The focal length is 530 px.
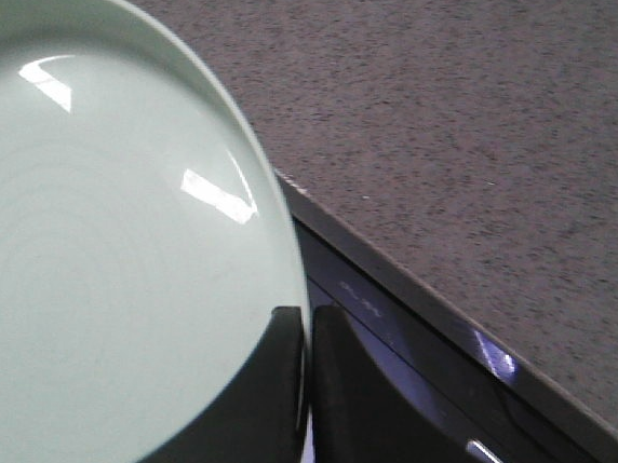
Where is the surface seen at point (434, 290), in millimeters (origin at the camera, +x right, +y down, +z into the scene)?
(70, 33, 296)

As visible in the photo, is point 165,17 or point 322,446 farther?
point 165,17

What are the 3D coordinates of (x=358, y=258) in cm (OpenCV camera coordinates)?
(3.1, 1.7, 33.5)

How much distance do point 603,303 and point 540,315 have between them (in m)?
0.033

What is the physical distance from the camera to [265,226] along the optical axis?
14.7 cm

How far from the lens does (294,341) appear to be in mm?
97

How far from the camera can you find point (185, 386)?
0.146 m

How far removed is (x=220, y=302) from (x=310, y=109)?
274mm

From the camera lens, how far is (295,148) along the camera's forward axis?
14.81 inches

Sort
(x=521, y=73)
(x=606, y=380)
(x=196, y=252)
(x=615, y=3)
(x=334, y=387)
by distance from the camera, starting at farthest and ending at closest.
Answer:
(x=615, y=3), (x=521, y=73), (x=606, y=380), (x=196, y=252), (x=334, y=387)

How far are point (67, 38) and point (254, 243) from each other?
0.294 feet

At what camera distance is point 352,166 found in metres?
0.358

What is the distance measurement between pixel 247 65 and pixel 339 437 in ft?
1.333

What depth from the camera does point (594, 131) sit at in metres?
0.326

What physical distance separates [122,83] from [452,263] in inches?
8.07

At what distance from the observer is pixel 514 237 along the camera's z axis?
0.303 m

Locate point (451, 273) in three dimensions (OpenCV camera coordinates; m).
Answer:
(0.079, 0.023, 0.298)

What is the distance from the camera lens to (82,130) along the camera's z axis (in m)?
0.161

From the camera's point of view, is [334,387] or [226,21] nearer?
[334,387]

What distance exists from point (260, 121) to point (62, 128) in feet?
0.796

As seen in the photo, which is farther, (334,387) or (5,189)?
(5,189)

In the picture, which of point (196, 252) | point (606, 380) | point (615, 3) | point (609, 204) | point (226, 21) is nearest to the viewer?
point (196, 252)

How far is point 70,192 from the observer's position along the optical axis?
0.160 metres
